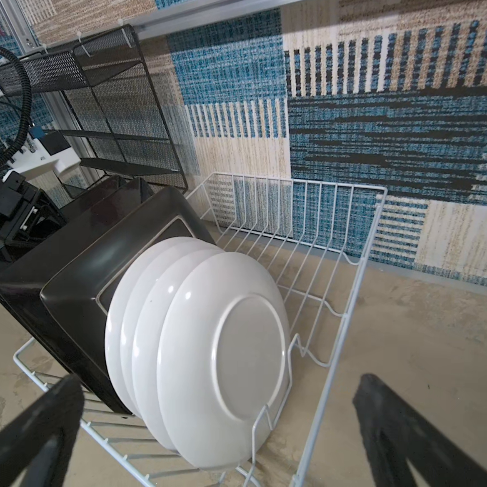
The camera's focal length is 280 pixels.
| the round plate at [223, 345] offset from the jaw tips along pointing direction | 5.0 in |
| the round plate at [223, 345] offset left or right of the fingertips | right by 0.2 in |
